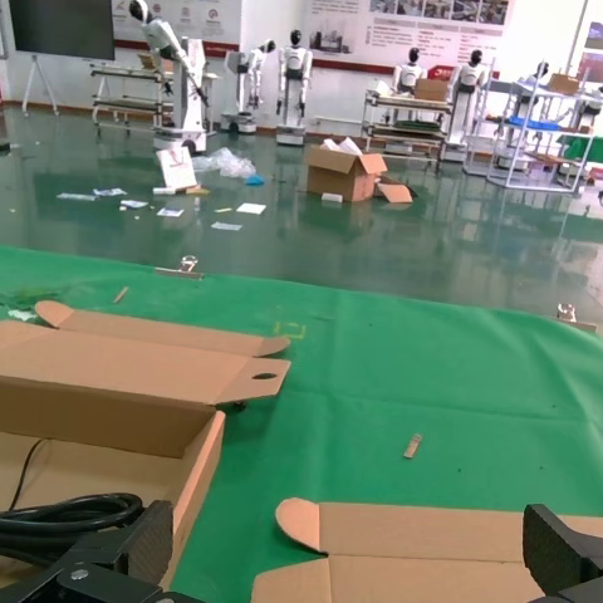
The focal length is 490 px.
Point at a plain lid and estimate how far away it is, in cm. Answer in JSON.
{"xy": [67, 319], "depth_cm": 58.0}
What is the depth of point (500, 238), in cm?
370.9
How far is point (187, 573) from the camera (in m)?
0.311
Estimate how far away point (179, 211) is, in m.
3.463
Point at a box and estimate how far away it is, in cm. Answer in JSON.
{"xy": [337, 172], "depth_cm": 414.6}
